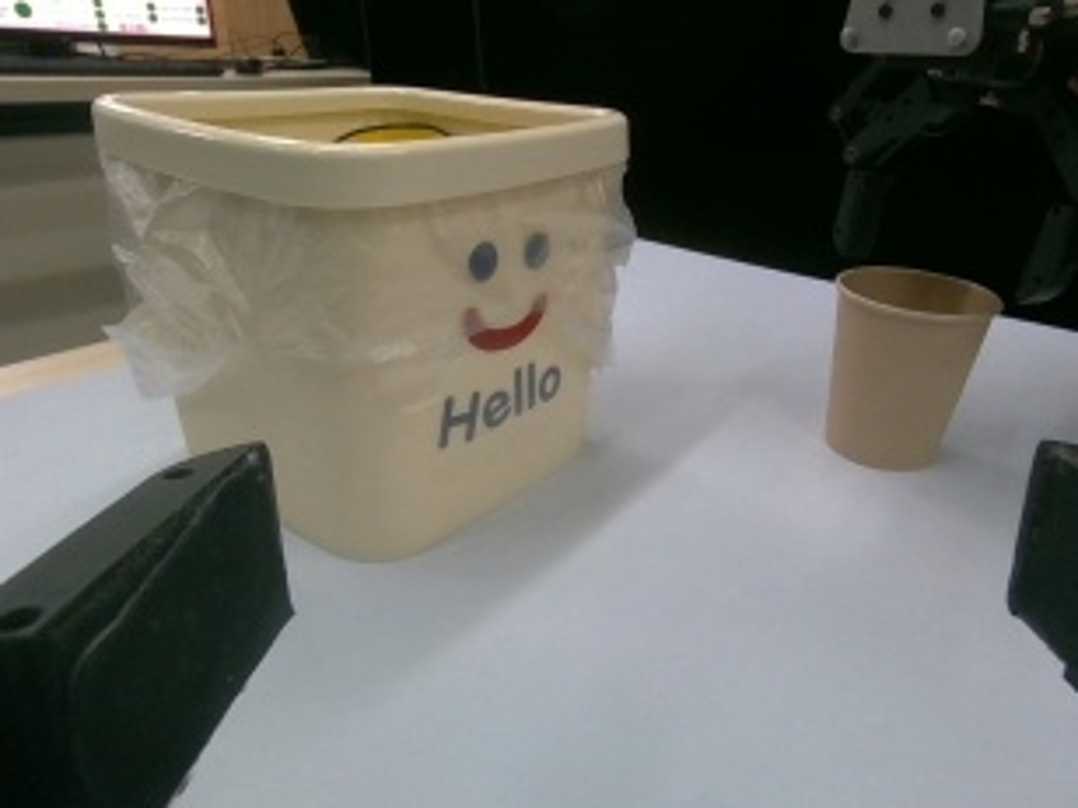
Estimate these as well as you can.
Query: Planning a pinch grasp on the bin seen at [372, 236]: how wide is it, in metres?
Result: Around 0.207 m.
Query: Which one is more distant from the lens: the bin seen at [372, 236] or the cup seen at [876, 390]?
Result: The cup.
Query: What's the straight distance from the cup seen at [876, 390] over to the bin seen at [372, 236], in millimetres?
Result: Around 231 mm.
